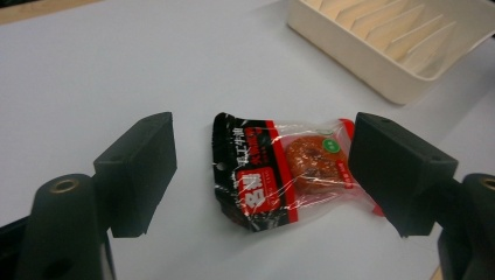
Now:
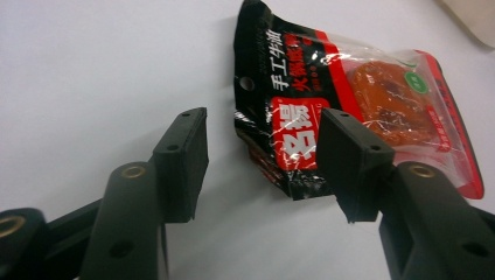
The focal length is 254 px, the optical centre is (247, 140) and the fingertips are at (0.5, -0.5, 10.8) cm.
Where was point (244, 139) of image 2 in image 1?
[220, 201]
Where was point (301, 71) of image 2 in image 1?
[256, 151]
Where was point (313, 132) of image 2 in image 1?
[262, 189]
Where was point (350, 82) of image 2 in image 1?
[286, 153]
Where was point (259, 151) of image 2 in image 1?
[230, 207]
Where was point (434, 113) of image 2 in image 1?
[343, 164]
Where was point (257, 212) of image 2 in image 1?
[230, 250]
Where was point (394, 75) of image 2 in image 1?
[315, 143]
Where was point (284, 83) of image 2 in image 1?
[245, 161]
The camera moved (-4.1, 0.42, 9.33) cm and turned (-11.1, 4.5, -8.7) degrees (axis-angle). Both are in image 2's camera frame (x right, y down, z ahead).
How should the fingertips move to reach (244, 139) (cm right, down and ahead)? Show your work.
In image 1: (220, 201)
Lens distortion: small
With the camera's turn undone = (220, 201) rotated by (11.1, -4.5, 8.7) degrees = (195, 145)
Disparity in x = 195 − 244 = -49 px
Pixels from centre = 195 − 247 = -52 px
Depth = (focal length × move right − pixels from centre × move ahead) / disparity = (254 × (-4.1) − (-52) × 9.33) / (-49) = (-1041.4 − (-485.16)) / (-49) = -556.24 / (-49) = 11.4 cm
Right of the camera = (x − centre x) × depth / focal length = (244 − 247) × 11.4 / 254 = -0.1 cm
Down from the camera = (y − centre y) × depth / focal length = (139 − 140) × 11.4 / 254 = 0.0 cm
Offset = (right, down, depth) − fingertips = (-0.1, 0.0, 11.4) − (0.5, -0.5, 10.8) = (-0.6, 0.5, 0.6) cm
Would the fingertips close on that exact spot? yes
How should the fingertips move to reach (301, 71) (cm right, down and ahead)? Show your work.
In image 1: (256, 151)
Lens distortion: small
With the camera's turn undone = (256, 151) rotated by (11.1, -4.5, 8.7) degrees = (238, 101)
Disparity in x = 238 − 301 = -63 px
Pixels from centre = 238 − 247 = -9 px
Depth = (focal length × move right − pixels from centre × move ahead) / disparity = (254 × (-4.1) − (-9) × 9.33) / (-63) = (-1041.4 − (-83.97)) / (-63) = -957.43 / (-63) = 15.2 cm
Right of the camera = (x − centre x) × depth / focal length = (301 − 247) × 15.2 / 254 = 3.2 cm
Down from the camera = (y − centre y) × depth / focal length = (71 − 140) × 15.2 / 254 = -4.1 cm
Offset = (right, down, depth) − fingertips = (3.2, -4.1, 15.2) − (0.5, -0.5, 10.8) = (2.7, -3.6, 4.4) cm
Would the fingertips close on that exact spot? no
